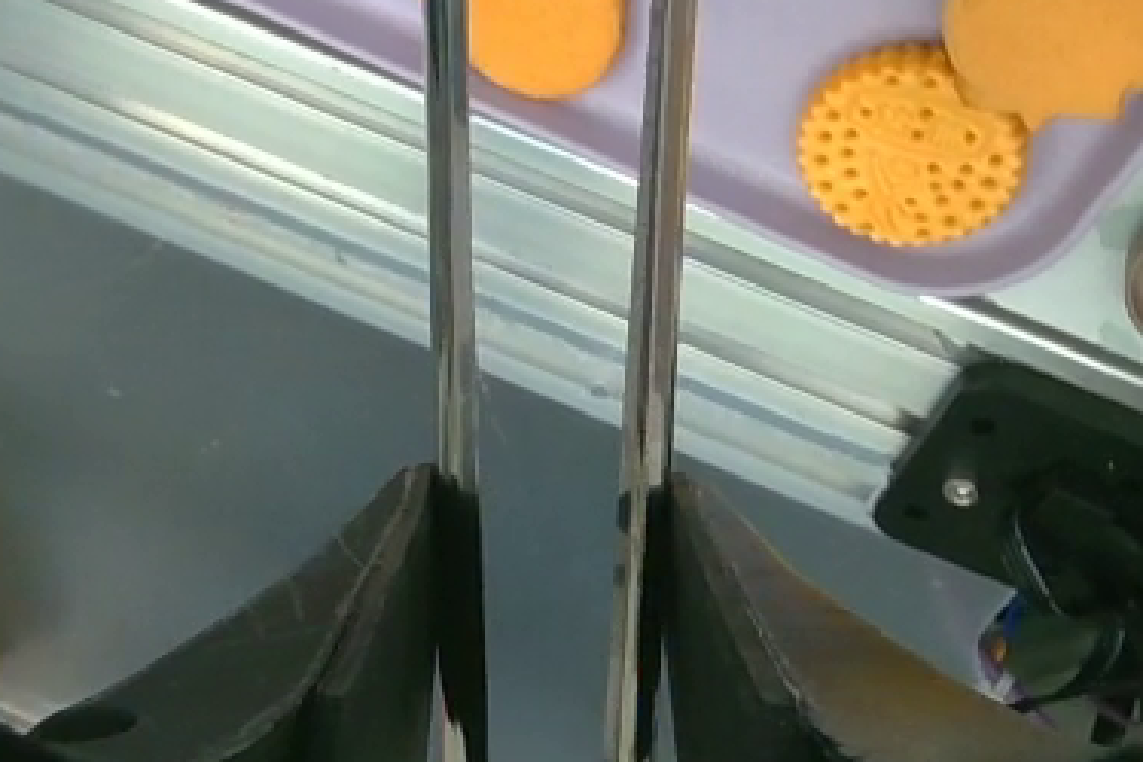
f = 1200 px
<question>More than 10 cm wide: is that true of the orange fish cookie @ (900, 163)?
a) Yes b) No</question>
<answer>b)</answer>
<question>Estimate the camera's range to the orange fish cookie @ (900, 163).
a) 43.4 cm b) 25.9 cm</question>
<answer>b)</answer>
